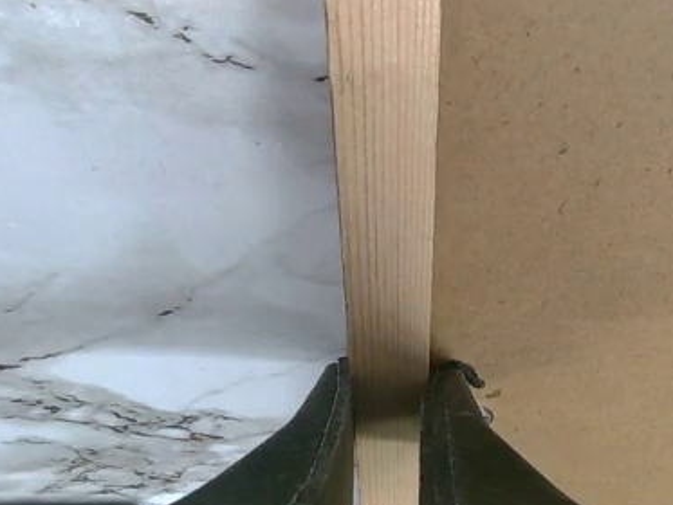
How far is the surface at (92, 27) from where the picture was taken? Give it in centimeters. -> Approx. 11.3 cm
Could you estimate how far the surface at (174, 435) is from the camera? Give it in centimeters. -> Approx. 17.3 cm
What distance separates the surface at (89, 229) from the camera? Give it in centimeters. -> Approx. 13.5 cm
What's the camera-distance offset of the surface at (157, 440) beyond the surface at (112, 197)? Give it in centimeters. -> Approx. 4.3 cm
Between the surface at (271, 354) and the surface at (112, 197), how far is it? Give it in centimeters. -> Approx. 4.8 cm
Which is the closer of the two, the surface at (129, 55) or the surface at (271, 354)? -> The surface at (129, 55)
